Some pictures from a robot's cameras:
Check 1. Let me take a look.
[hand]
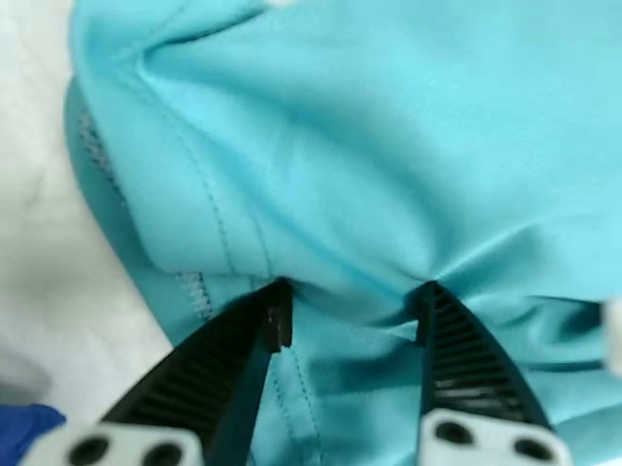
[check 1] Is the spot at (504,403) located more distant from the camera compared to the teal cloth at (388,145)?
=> No
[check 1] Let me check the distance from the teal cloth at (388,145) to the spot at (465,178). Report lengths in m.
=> 0.022 metres
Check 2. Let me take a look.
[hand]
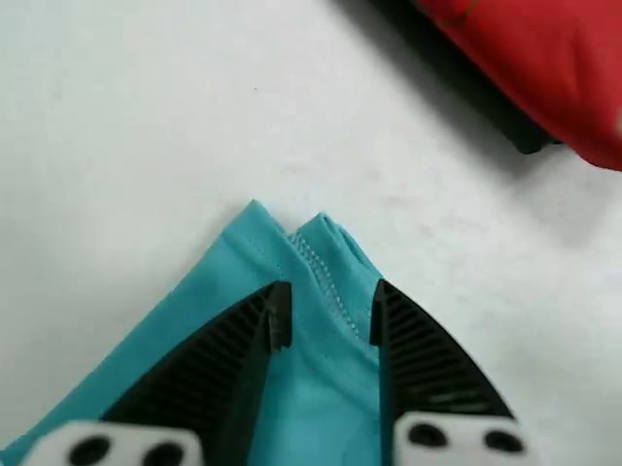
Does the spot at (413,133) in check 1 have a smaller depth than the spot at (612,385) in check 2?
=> Yes
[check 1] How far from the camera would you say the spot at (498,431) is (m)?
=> 0.073 metres
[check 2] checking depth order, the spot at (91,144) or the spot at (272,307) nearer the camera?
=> The spot at (272,307)
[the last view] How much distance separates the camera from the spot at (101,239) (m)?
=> 0.202 metres
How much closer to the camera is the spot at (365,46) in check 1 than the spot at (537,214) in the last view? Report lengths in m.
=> 0.090 metres
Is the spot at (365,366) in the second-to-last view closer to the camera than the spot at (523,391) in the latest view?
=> Yes
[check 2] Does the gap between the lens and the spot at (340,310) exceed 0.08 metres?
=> Yes
